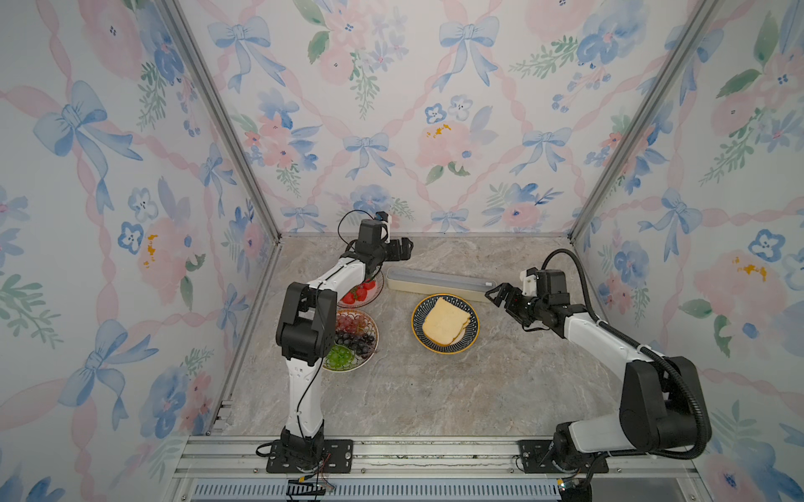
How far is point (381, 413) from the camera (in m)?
0.824
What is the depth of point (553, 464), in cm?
74.1
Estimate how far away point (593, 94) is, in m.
0.869
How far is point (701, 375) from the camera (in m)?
0.728
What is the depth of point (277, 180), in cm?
108.1
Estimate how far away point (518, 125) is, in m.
0.938
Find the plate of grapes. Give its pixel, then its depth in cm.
(359, 335), 92.9 cm
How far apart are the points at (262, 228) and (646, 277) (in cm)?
128.7
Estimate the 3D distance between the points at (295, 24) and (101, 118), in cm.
46.3
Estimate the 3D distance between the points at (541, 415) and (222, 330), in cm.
93.3
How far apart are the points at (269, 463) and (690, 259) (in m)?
1.134
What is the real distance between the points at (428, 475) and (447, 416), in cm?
14.4
